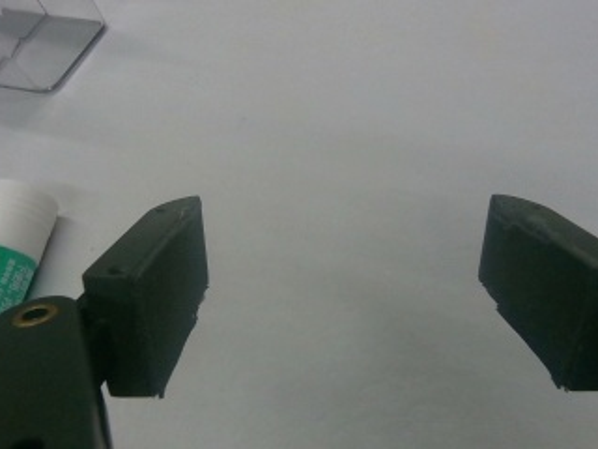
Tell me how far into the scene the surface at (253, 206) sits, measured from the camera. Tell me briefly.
Looks like 16.2 cm.
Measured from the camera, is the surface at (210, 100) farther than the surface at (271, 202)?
Yes.
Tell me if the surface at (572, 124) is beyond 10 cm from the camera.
Yes.
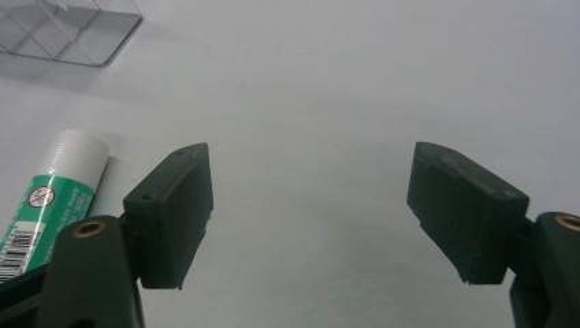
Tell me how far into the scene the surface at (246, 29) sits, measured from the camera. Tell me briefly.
Looks like 21.0 cm.
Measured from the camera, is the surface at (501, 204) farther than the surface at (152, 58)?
No.
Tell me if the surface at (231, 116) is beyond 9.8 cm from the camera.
Yes.
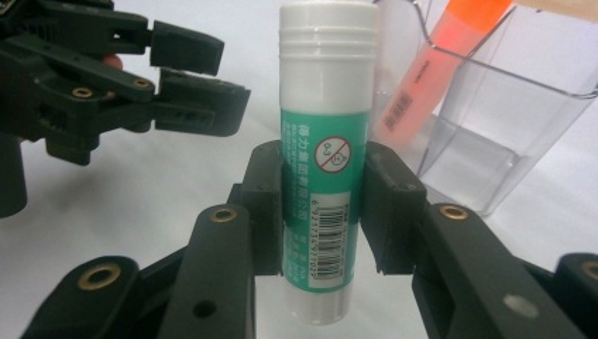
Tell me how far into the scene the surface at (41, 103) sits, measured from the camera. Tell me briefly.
Looks like 9.9 cm.
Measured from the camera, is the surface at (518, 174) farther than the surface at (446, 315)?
Yes.
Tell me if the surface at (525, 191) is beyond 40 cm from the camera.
No.
